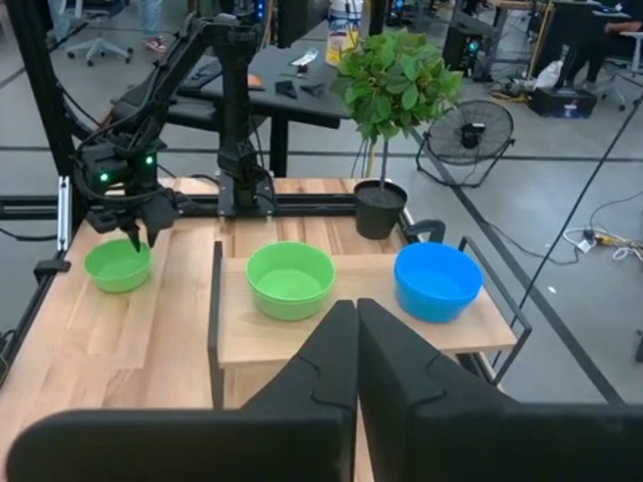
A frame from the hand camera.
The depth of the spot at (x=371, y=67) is 74 centimeters.
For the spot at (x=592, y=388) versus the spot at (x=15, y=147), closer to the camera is the spot at (x=592, y=388).
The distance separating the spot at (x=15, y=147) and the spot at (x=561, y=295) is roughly 336 centimeters.
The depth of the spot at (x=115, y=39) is 458 centimeters.
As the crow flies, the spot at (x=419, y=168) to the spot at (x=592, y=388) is 177 centimeters.
